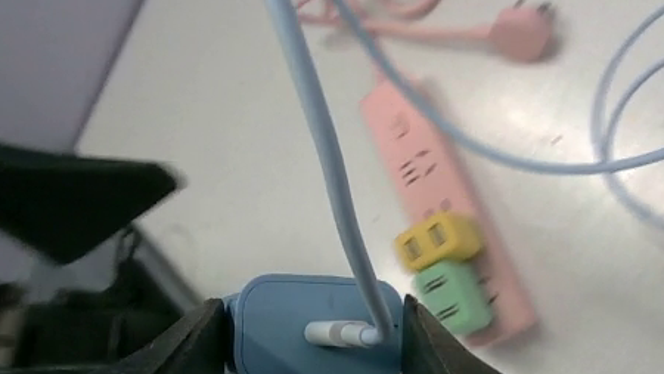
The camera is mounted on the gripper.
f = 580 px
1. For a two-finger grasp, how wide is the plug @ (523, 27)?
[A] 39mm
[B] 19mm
[A] 39mm
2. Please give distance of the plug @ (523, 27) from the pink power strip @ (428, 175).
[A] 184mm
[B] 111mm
[B] 111mm
